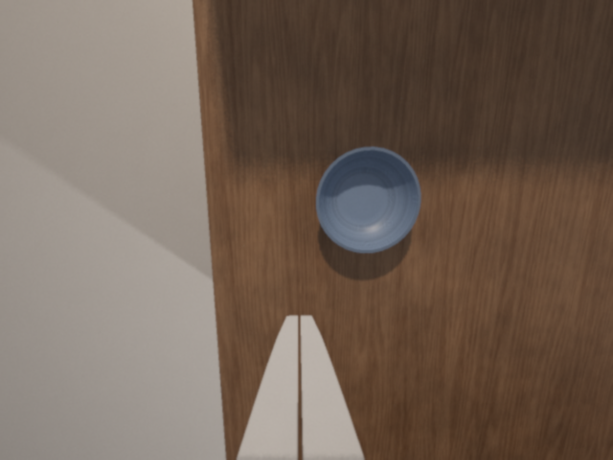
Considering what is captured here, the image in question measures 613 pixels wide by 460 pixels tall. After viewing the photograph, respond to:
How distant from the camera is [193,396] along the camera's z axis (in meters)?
1.277

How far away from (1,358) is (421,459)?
171.9 centimetres

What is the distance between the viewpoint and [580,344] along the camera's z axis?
34.2 centimetres

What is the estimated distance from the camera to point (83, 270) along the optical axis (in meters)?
1.140

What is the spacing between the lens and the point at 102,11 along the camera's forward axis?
96.5 centimetres

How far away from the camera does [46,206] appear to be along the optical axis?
42.68 inches

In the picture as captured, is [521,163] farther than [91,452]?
No

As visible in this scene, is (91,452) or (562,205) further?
(91,452)

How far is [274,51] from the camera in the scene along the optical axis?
0.263m

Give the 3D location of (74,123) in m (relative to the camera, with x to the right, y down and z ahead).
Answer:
(-0.869, -0.400, 1.031)

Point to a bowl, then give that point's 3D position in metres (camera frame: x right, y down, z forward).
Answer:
(368, 199), at (0.065, -0.032, 0.291)

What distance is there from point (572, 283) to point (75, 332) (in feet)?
5.307

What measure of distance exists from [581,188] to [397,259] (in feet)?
0.707

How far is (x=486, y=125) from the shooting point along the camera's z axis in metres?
0.285

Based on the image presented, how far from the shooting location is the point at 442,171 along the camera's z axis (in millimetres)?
293

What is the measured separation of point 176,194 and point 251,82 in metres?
0.950

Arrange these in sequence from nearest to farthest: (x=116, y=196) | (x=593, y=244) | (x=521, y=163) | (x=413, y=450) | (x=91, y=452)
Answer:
1. (x=521, y=163)
2. (x=593, y=244)
3. (x=413, y=450)
4. (x=116, y=196)
5. (x=91, y=452)

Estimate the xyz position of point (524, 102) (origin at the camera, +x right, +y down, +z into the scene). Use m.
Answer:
(0.224, -0.131, 0.283)
